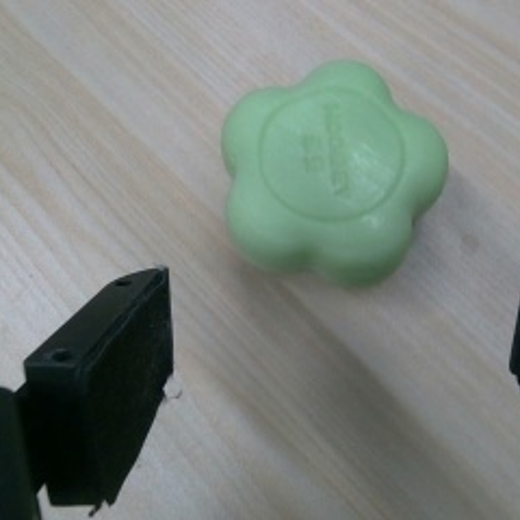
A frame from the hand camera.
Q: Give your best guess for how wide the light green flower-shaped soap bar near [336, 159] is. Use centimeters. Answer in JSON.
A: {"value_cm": 6.0}
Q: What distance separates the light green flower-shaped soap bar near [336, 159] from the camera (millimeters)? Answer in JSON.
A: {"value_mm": 125}
